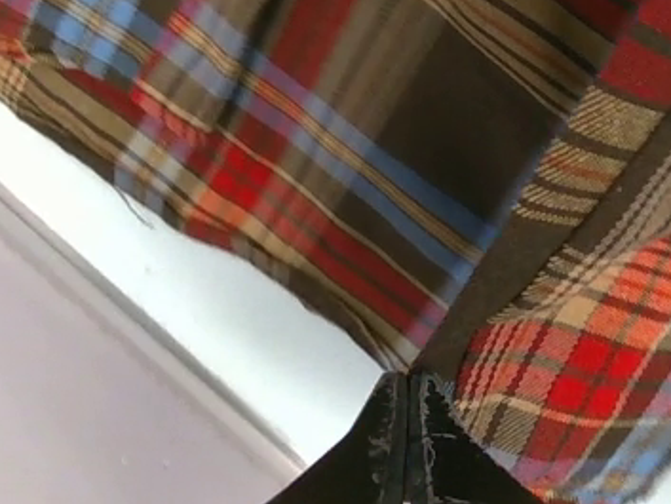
### Is the point at (440, 145) less than 11 in out from the lens?
yes

### What depth does the camera see the point at (384, 480) at? A rough figure will do.
3 in

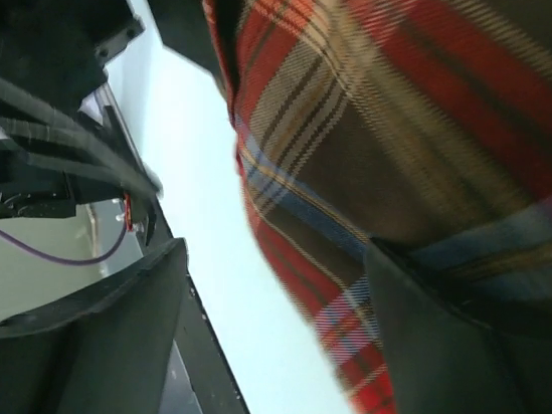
### Is the point at (125, 126) less than 9.6 in out from the lens?
no

### What depth does the camera see the point at (236, 5) at? A rough figure will do.
6 in

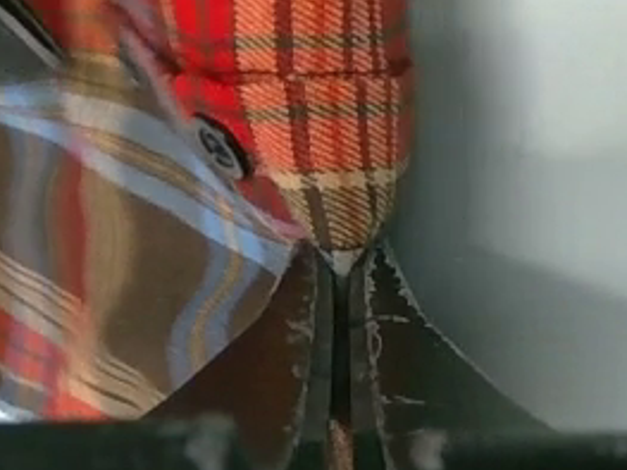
### Is the point at (253, 141) less than 2 in out from the lens?
no

### What depth does the camera see the point at (10, 223) at? A rough figure will do.
10 in

